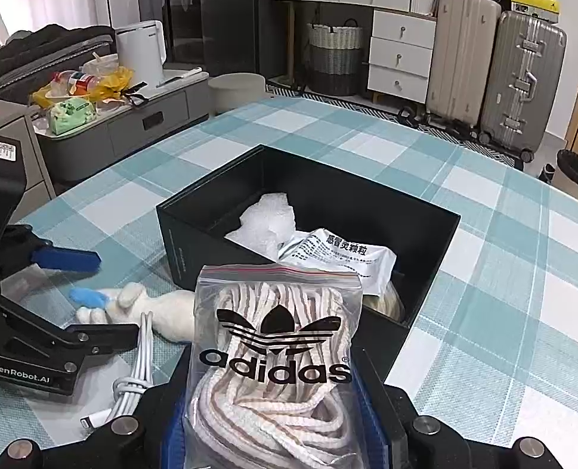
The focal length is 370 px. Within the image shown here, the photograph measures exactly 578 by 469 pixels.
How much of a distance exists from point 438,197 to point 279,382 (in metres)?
0.36

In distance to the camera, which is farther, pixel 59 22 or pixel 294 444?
pixel 59 22

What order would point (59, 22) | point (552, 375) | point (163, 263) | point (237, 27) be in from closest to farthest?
point (552, 375) → point (163, 263) → point (237, 27) → point (59, 22)

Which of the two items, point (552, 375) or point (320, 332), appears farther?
point (552, 375)

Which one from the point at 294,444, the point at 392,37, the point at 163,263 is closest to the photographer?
the point at 294,444

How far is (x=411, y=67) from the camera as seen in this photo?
67.61 inches

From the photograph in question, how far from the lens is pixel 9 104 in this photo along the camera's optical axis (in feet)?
2.14

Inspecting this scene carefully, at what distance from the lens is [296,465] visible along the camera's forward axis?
0.08 metres

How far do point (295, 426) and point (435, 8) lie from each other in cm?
198.6

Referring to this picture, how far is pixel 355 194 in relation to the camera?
0.926 feet

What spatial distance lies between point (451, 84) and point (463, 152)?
4.651 feet

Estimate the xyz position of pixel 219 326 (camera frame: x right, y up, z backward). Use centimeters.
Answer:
(-2.4, -3.2, -12.4)

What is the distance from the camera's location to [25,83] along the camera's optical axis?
1.32 metres

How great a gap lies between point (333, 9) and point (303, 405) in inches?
99.73

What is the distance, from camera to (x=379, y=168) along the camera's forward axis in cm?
44.9

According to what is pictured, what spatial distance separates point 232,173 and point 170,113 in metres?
0.90

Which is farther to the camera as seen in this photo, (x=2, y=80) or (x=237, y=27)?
(x=237, y=27)

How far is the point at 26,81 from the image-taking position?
1.32 m

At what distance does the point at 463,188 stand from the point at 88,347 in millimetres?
433

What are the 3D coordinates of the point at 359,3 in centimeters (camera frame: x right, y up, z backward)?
(38.6, 124.5, -165.8)

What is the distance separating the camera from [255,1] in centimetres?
193.4

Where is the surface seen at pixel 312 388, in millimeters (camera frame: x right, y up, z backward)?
(7, -44, -98)

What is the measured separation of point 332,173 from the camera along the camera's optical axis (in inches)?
11.24
